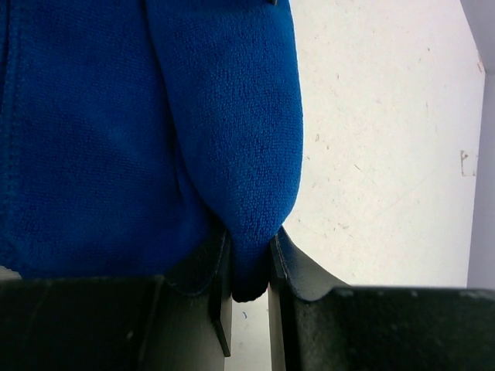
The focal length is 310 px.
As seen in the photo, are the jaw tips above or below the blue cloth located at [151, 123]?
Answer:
In the photo, the jaw tips are below the blue cloth located at [151, 123].
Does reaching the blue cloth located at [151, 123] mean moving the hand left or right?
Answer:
Relative to my fingers, the blue cloth located at [151, 123] is on my left.
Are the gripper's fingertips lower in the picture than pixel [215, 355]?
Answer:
No.
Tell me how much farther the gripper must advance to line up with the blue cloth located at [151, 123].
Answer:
Along the gripper's pointing direction, the blue cloth located at [151, 123] lies ahead of the fingertips by 0.030 meters.
